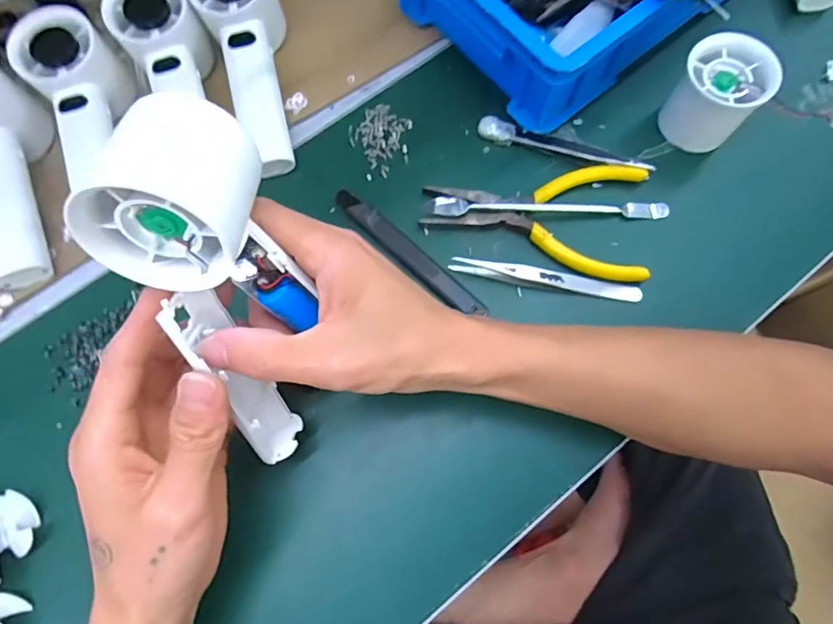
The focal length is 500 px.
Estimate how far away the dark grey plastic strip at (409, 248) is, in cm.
33.4
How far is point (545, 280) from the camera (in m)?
0.320
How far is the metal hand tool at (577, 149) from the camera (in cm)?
35.4
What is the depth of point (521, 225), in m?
0.335
